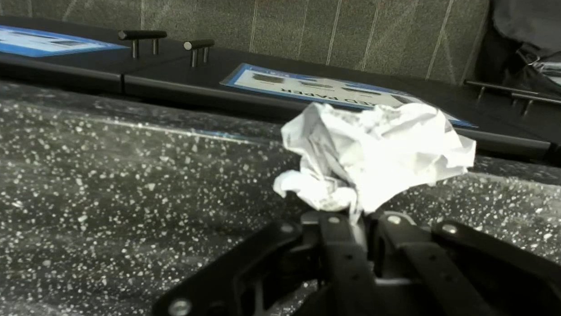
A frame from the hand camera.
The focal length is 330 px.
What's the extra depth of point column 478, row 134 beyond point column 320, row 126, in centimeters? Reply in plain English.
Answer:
Just about 21.4 cm.
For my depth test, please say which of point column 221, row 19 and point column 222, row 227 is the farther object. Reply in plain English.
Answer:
point column 221, row 19
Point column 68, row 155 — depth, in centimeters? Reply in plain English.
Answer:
The camera is 16.8 cm from point column 68, row 155.
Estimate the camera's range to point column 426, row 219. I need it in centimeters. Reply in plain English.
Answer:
18.2 cm or so.
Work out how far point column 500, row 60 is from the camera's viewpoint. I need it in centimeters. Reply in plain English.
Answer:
Estimated at 87.9 cm.
